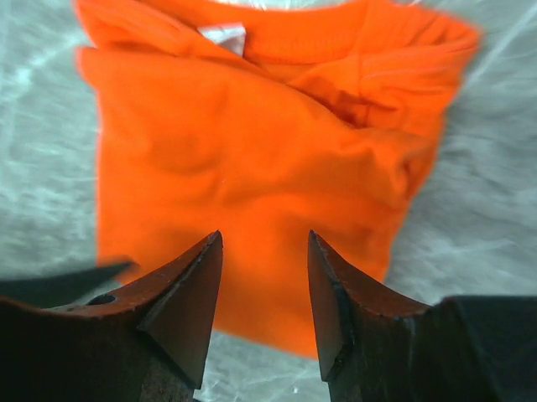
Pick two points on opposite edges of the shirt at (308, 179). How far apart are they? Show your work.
Actual size ~ 22.1 cm
Edge pixels: (97, 179), (424, 179)
Size in the image = 424 - 97 = 327 px
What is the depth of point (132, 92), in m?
0.20
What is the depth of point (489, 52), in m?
0.17
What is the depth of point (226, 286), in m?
0.24
